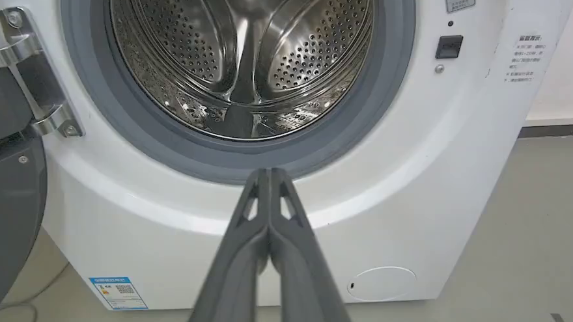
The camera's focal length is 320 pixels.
How far is the washing machine located at [135, 225] from me, looking through this camera? A rough figure will do.
It's 429 mm away.
From where this photo was taken, how far away is the surface at [213, 162]? A rough figure will do.
About 407 mm.
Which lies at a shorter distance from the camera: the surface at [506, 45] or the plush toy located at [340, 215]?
This image doesn't seem to have a plush toy in it.
At what distance from the camera does the surface at [99, 147] appear? A rough figure will do.
Roughly 372 mm.
